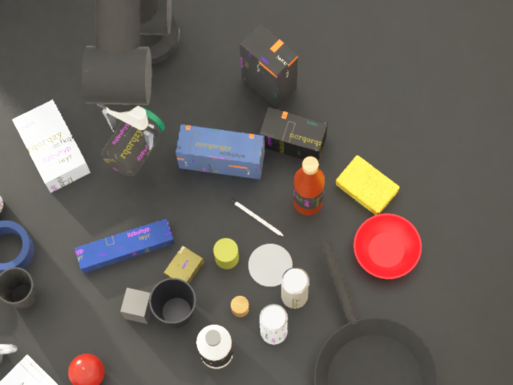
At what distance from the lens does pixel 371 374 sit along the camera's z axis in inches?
95.99

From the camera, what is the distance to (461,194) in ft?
8.38

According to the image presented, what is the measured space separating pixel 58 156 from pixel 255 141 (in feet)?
1.32

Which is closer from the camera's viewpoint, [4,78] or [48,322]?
[48,322]

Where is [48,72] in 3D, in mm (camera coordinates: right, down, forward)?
(-445, -256, 2656)

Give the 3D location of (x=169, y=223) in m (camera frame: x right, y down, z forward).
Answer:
(-0.178, 0.063, 2.546)

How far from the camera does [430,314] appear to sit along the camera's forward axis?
2.48 metres

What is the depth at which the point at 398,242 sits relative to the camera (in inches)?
99.22

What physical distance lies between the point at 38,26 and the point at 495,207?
1.05 meters

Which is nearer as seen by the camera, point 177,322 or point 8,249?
point 177,322

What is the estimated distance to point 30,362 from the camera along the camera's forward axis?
95.41 inches

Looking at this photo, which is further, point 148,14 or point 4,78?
point 4,78

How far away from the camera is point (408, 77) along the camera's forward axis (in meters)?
2.64

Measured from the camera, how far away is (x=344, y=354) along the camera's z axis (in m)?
2.45

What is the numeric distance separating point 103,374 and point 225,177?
47.6cm

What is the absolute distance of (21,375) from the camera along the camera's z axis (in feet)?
7.92

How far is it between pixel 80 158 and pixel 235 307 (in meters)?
0.44
